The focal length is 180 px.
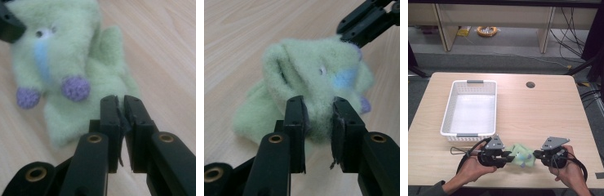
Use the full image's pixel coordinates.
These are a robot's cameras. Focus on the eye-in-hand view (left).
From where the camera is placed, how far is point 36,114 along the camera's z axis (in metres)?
0.164

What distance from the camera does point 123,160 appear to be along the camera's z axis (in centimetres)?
13.9

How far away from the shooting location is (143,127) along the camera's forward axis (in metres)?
0.074

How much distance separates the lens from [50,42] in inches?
3.77

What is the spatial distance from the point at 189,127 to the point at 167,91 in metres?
0.041

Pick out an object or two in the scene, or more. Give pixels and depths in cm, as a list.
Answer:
- toy [64,52]: 10.9 cm

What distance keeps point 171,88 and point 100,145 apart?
5.45 inches

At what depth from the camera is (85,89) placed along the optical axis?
0.286ft

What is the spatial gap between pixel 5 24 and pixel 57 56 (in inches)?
1.27

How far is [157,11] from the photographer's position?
0.224 m

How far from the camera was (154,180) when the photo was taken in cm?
6.9

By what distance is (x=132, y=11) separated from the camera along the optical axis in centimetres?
22.3

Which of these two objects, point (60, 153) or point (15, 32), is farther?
point (60, 153)

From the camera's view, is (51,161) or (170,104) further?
(170,104)

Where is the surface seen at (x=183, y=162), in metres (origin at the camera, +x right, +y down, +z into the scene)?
(0.027, 0.021, 0.056)

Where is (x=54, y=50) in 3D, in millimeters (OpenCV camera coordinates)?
(-27, -29, 110)

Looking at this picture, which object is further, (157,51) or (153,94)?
(157,51)
